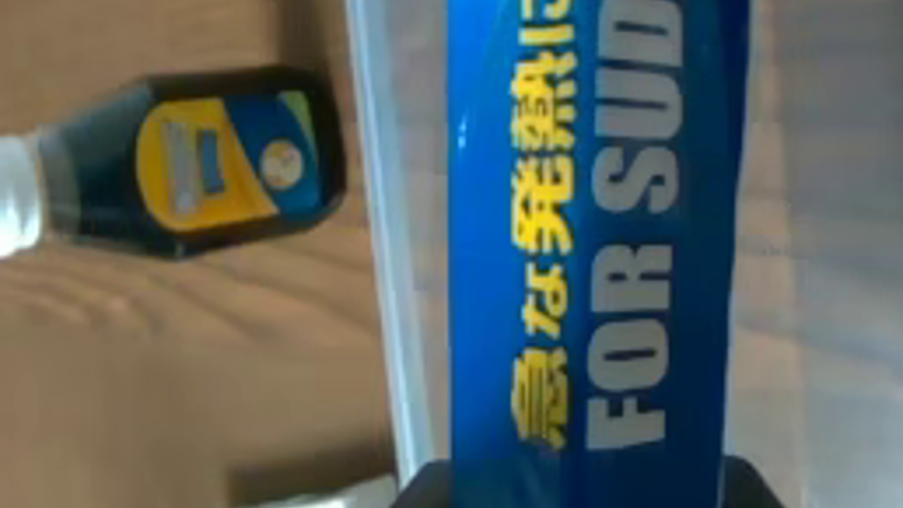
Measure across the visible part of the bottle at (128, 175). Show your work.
True size ≈ 4.3 cm
Endpoints: (116, 97), (141, 253)
Size in pixels = √((141 - 116)² + (253 - 97)²) = 158 px
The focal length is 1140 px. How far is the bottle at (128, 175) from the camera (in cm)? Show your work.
Depth = focal length × true size / size in pixels = 1140 × 4.3 / 158 = 31.0 cm
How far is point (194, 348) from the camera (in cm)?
43.4
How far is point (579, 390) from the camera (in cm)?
6.6
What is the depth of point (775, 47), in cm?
23.6
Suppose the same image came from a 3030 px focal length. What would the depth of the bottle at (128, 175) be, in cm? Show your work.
Depth = focal length × true size / size in pixels = 3030 × 4.3 / 158 = 82.5 cm
